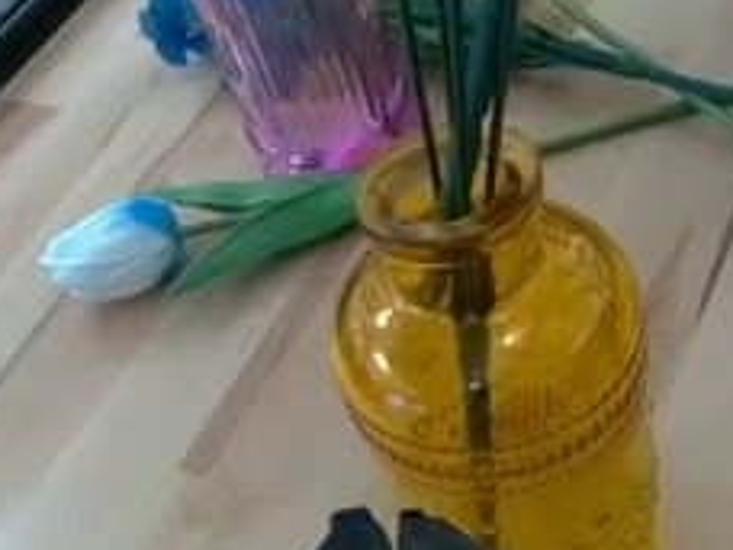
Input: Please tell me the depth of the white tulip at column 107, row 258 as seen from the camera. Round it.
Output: 37 centimetres
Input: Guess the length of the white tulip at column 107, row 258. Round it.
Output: 5 centimetres
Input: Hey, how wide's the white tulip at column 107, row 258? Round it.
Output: 3 centimetres
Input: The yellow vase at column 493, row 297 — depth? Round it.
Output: 19 centimetres
